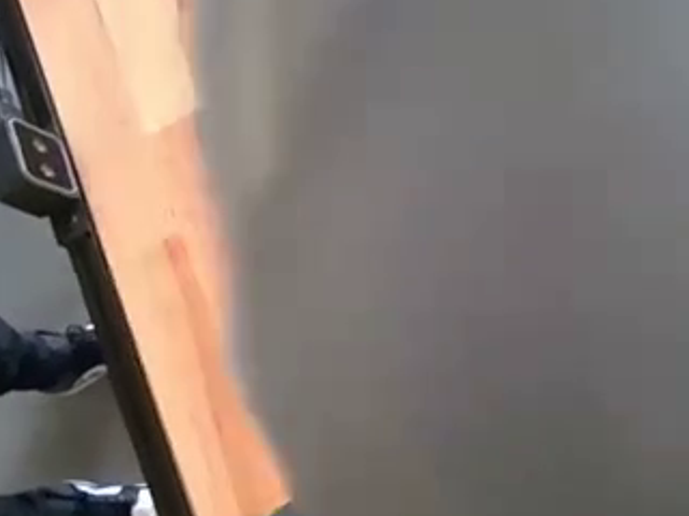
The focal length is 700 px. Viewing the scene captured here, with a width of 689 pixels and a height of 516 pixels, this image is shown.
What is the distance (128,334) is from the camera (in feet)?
1.436

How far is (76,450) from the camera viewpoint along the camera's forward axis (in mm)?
1331

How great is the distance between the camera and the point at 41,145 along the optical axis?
445mm

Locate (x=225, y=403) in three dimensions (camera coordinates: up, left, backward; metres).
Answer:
(-0.085, 0.068, -0.413)

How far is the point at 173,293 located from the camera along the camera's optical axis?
1.430ft

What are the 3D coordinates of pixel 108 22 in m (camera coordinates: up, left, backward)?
(0.158, 0.156, -0.491)

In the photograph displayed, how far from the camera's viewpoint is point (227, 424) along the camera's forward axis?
1.345 ft

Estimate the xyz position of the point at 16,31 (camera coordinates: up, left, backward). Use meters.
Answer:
(0.156, 0.223, -0.508)

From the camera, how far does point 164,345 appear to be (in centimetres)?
43.0

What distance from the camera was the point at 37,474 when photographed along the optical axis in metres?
1.338

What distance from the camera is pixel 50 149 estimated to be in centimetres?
45.3

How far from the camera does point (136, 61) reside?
0.478m
